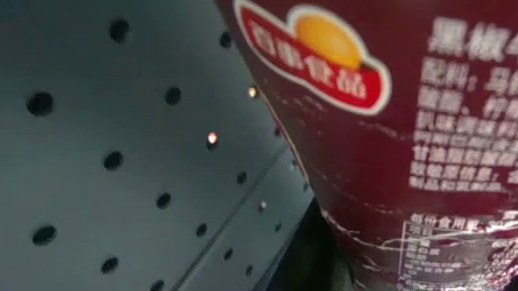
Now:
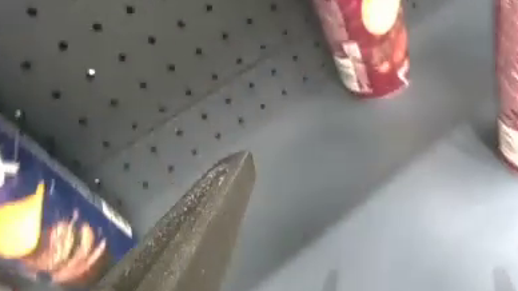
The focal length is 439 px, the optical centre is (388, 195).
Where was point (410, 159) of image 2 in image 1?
out of view
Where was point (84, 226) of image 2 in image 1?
out of view
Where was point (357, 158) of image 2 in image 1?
out of view
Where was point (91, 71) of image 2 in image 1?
out of view
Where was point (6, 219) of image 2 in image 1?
out of view
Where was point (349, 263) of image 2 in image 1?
out of view
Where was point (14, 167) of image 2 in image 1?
out of view
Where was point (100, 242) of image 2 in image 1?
out of view
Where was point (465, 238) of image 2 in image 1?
out of view
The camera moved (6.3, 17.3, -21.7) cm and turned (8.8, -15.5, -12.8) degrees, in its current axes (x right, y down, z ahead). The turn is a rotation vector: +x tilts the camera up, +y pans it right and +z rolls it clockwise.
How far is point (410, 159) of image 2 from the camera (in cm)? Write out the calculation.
Match in image 1: out of view, so can't triangulate
Estimated depth: about 35.3 cm
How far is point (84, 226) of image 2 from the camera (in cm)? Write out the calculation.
Match in image 1: out of view, so can't triangulate
Estimated depth: about 28.0 cm
